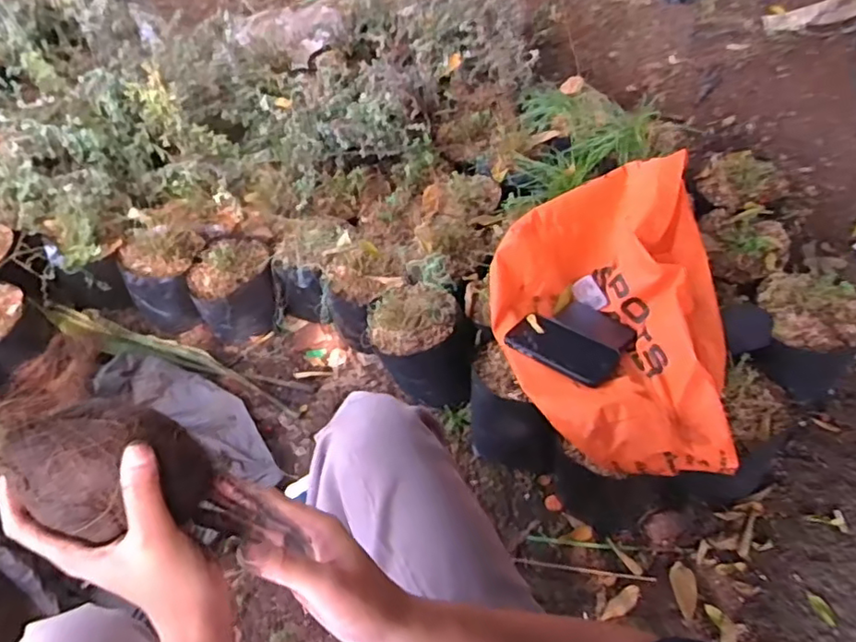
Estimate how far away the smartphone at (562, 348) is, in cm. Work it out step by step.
Edges: (513, 327), (615, 375)
Actual span across the line of sight ≈ 15.4 cm
Span in pixels = √((615 - 513)² + (375 - 327)²) = 113 px
Focal length ≈ 620 px
Depth = focal length · actual span / span in pixels = 620 · 15.4 / 113 = 84.5 cm
